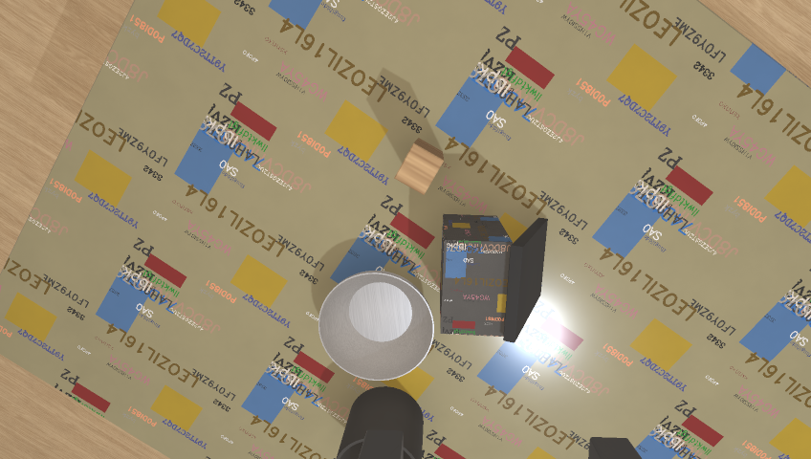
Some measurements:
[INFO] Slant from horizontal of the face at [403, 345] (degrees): 46°
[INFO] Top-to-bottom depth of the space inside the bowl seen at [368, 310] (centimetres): 4.1 centimetres
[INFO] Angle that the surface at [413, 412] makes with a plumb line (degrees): 0°
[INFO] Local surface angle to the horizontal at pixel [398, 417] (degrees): 90°
